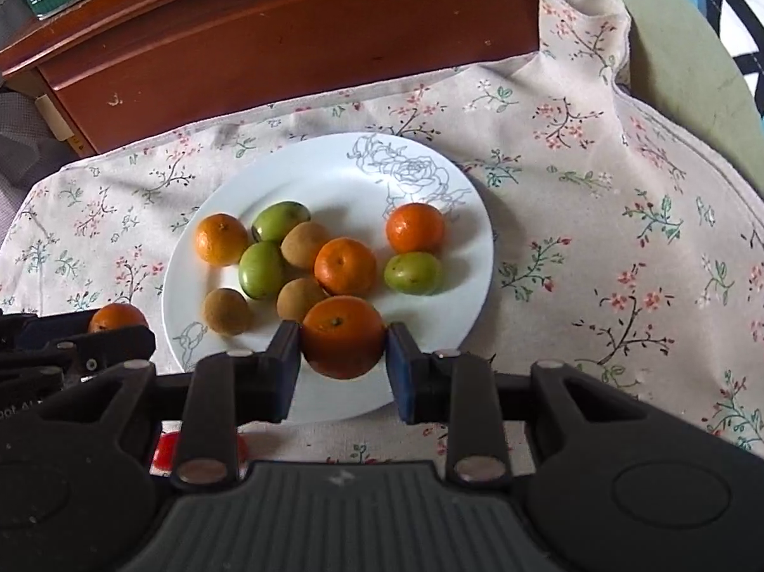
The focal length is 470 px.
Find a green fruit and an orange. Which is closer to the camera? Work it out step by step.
Green fruit: pixel (415, 274), depth ≈ 23.7 cm
Orange: pixel (341, 331), depth ≈ 13.4 cm
Comparison: 13.4 < 23.7
Answer: orange
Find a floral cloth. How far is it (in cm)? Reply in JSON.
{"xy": [644, 268], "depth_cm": 22.4}
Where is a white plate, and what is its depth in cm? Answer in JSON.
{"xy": [352, 180], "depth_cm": 31.9}
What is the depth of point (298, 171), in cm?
33.3
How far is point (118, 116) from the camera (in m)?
0.39
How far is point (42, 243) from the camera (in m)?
0.39
